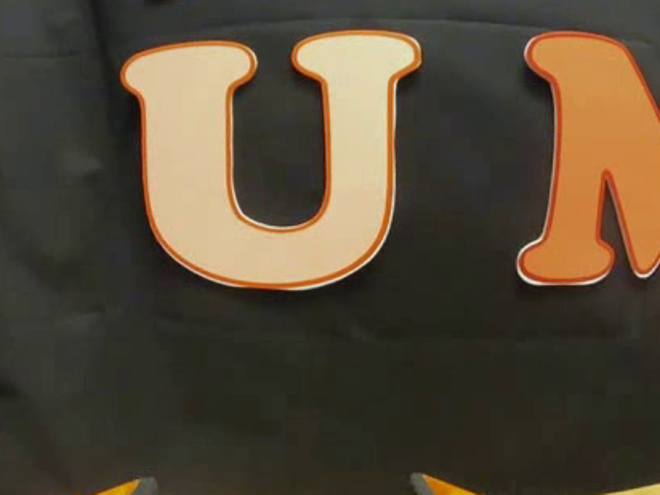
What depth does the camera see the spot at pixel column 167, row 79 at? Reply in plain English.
The spot at pixel column 167, row 79 lies at roughly 525 millimetres from the camera.
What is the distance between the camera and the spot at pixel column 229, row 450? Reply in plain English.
The range from the camera to the spot at pixel column 229, row 450 is 587 millimetres.
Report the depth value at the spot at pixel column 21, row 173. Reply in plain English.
The range from the camera to the spot at pixel column 21, row 173 is 511 millimetres.
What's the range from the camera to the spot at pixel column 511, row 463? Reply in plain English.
The camera is separated from the spot at pixel column 511, row 463 by 589 millimetres.
